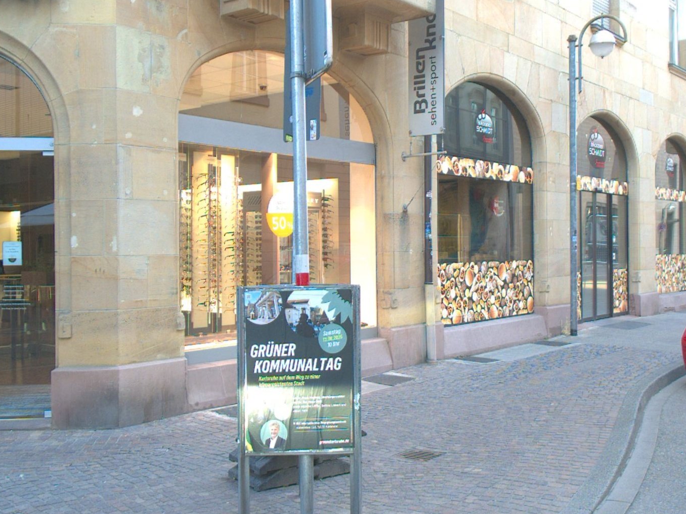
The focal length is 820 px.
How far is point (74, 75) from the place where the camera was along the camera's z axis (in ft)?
22.0

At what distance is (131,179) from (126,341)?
50.4 inches

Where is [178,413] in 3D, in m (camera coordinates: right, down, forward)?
(-1.43, 1.30, 7.18)

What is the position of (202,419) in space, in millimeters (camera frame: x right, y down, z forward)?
(-1222, 1346, 7168)

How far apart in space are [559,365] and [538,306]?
10.2 ft

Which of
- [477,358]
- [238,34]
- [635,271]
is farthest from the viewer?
[635,271]

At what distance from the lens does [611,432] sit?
21.1 ft

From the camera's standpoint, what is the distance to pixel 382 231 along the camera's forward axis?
9.80 metres

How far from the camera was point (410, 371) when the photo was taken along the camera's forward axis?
9.52 metres

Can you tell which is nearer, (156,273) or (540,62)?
(156,273)

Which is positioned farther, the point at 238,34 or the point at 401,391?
the point at 401,391

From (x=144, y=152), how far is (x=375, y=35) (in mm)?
3138

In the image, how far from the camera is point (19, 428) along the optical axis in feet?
21.8

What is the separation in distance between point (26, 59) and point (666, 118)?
14.2 meters

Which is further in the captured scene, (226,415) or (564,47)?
(564,47)

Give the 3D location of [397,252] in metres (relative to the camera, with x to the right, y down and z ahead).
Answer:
(0.66, -0.05, 9.80)

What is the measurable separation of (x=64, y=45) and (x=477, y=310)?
6807 millimetres

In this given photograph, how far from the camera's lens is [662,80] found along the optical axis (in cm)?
1693

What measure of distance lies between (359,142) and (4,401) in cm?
461

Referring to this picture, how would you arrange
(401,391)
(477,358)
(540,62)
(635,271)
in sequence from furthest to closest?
1. (635,271)
2. (540,62)
3. (477,358)
4. (401,391)

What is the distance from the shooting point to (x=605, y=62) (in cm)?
1464

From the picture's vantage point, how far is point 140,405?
6.86 meters

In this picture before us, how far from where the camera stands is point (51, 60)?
6.67 meters
